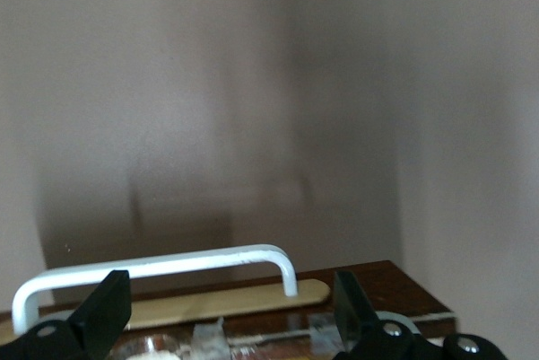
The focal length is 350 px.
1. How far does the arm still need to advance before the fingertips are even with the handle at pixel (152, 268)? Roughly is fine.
5 cm
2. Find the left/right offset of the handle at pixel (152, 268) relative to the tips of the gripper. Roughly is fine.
Left 5 cm
